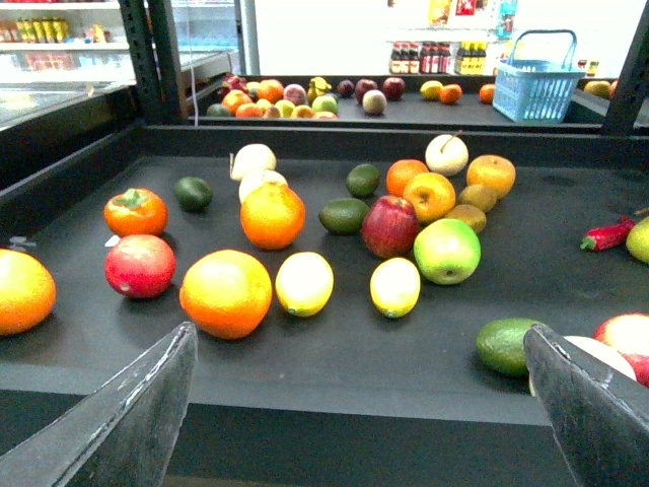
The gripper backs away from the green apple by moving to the left.
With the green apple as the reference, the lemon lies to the left in the picture.
